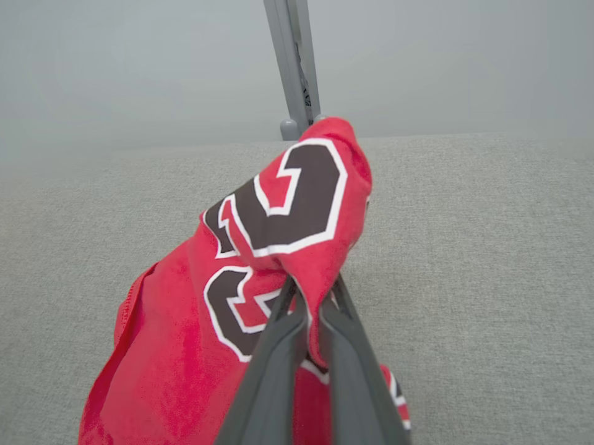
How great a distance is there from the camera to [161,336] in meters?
0.151

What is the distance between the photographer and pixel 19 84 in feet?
2.243

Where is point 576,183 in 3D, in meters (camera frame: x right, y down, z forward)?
(0.260, -0.037, 0.271)

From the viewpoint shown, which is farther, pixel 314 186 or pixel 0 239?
pixel 0 239

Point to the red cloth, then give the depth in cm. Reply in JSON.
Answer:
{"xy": [260, 246], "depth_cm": 9.3}

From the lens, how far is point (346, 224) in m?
0.086

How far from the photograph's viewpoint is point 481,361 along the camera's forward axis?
179 millimetres

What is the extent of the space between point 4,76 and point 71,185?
51.3 cm

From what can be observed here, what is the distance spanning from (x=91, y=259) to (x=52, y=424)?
14.1cm

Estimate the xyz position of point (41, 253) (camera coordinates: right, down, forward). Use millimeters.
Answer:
(-258, 32, 308)

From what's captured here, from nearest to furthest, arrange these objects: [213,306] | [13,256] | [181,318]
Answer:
[213,306] → [181,318] → [13,256]

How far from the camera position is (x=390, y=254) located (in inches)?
9.45

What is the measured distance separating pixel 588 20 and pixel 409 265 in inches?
21.04

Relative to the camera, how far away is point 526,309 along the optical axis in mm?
195

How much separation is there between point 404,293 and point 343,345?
16.7 centimetres

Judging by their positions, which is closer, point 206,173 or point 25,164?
point 206,173

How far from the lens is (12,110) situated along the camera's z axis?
0.739m

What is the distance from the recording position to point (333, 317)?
0.235 ft
